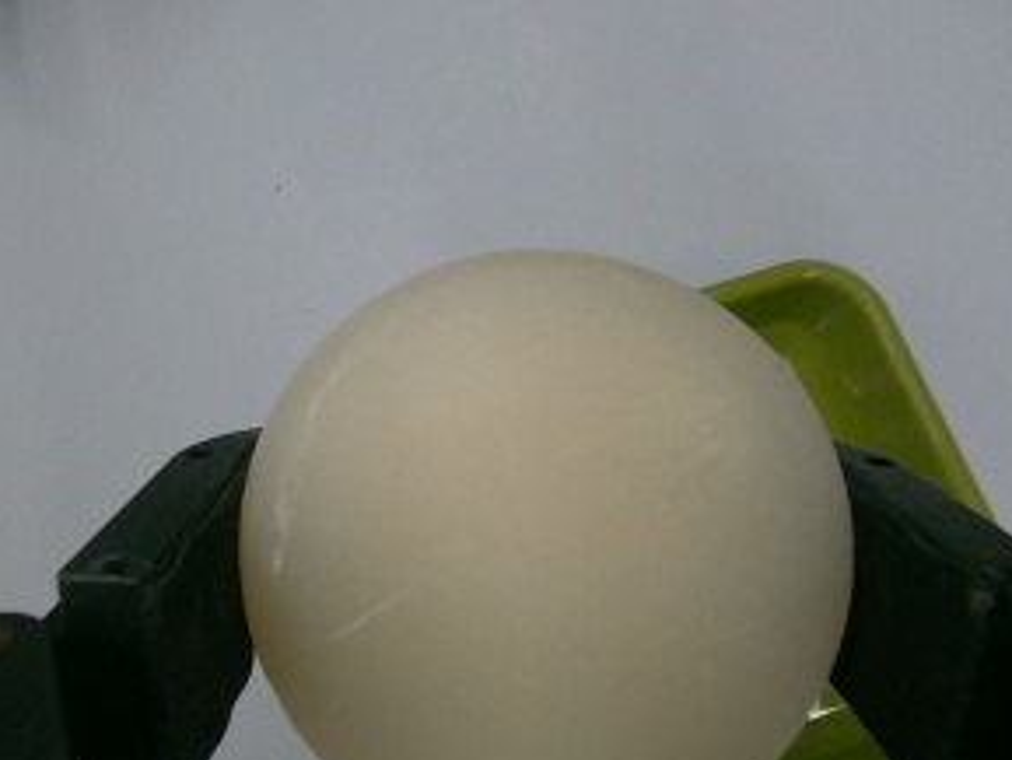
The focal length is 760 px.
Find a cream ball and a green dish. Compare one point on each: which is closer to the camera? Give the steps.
Cream ball: at (548, 548), depth: about 7.2 cm
Green dish: at (803, 302), depth: about 20.4 cm
Comparison: 7.2 < 20.4
Closer to the camera: cream ball
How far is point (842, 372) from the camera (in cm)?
20.6
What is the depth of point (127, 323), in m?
0.242
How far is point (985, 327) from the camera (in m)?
0.230
